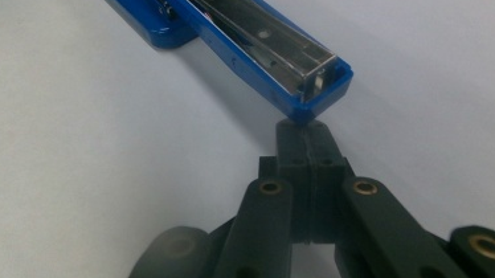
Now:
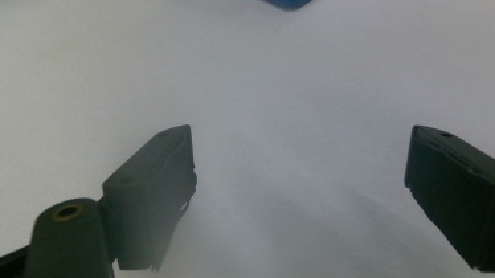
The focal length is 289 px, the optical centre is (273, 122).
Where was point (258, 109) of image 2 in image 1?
[39, 262]
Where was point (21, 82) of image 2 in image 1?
out of view
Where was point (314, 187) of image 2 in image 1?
out of view
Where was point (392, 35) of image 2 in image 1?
hidden
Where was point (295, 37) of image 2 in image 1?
[155, 108]
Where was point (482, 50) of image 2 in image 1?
[428, 171]
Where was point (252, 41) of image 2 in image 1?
[87, 109]
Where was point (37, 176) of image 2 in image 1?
out of view
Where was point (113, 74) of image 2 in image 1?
out of view
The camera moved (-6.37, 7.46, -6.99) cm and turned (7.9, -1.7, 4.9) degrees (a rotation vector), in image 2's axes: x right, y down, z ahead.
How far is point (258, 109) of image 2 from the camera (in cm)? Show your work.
In image 1: (39, 262)
Lens distortion: small
With the camera's turn undone = (39, 262) rotated by (-7.9, 1.7, -4.9) degrees = (49, 332)
Shift in y = 332 − 109 = 223 px
Pixels from centre = 332 − 122 = 210 px
Depth = (focal length × move down − pixels from centre × move ahead) / shift = (289 × 7.46 − 210 × (-6.99)) / 223 = (2155.94 − (-1467.9)) / 223 = 3623.84 / 223 = 16.3 cm
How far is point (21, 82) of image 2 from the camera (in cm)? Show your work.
In image 1: out of view, so can't triangulate
Depth ≈ 18.6 cm
